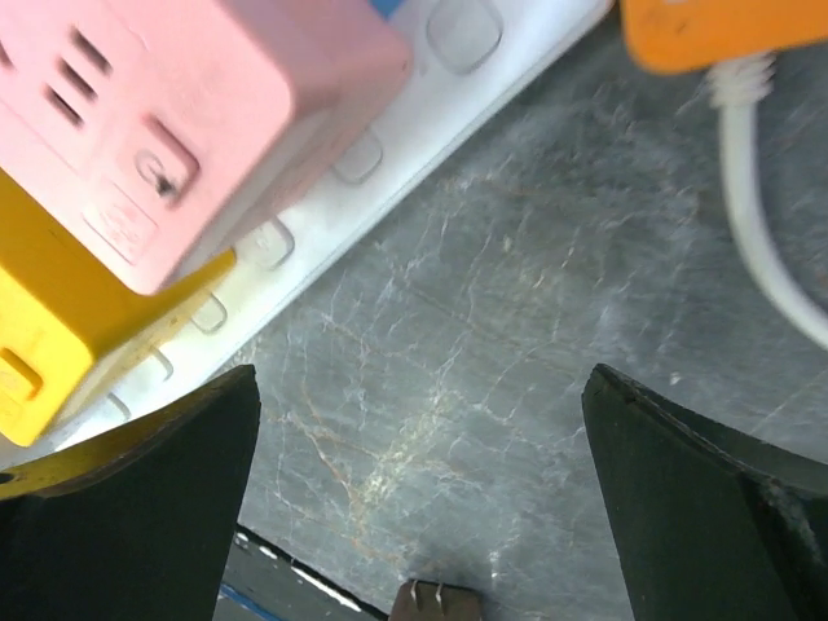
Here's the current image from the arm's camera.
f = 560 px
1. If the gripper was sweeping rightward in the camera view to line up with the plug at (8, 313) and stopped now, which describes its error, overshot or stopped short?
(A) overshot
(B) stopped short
A
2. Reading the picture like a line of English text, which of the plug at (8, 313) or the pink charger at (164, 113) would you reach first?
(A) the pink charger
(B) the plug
B
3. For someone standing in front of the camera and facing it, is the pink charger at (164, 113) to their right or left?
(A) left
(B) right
B
